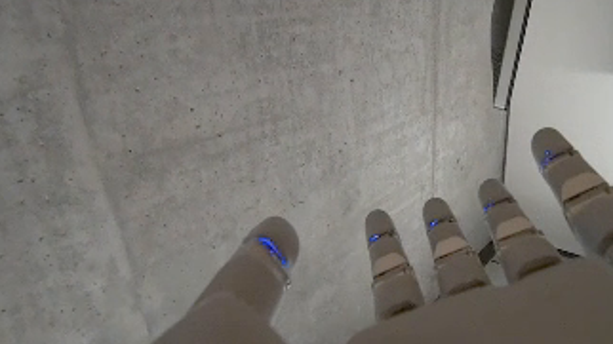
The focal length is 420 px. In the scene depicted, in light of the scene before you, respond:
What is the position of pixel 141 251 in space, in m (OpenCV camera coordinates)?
(-0.324, 0.151, 0.926)

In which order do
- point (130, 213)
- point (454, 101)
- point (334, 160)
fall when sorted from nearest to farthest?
point (130, 213), point (334, 160), point (454, 101)

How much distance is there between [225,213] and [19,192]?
38.7 centimetres

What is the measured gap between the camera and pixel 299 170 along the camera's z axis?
1180 millimetres

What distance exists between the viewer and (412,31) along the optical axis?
56.16 inches

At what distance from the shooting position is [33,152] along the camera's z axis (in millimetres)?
777

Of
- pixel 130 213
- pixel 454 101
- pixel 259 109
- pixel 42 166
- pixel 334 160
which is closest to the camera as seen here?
pixel 42 166

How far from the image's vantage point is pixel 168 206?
947 mm

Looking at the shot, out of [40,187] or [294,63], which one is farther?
[294,63]

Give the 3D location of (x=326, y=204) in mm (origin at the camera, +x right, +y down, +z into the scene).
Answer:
(68, 91, 1282)

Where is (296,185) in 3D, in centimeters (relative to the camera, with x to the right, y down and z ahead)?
(-2.0, 3.5, 118.2)

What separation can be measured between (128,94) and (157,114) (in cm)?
6.3

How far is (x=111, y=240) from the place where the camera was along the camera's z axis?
885mm

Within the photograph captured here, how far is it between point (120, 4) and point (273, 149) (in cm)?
43.4

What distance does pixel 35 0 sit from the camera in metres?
0.743

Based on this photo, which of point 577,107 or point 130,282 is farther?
point 577,107

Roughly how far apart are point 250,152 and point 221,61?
20.7 centimetres

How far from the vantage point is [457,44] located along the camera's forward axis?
165.5 cm

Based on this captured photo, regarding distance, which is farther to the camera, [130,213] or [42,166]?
[130,213]

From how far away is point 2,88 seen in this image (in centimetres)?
73.8

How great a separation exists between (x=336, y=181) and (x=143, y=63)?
0.622m

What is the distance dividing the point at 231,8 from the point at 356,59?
1.418 feet

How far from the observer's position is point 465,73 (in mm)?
1752
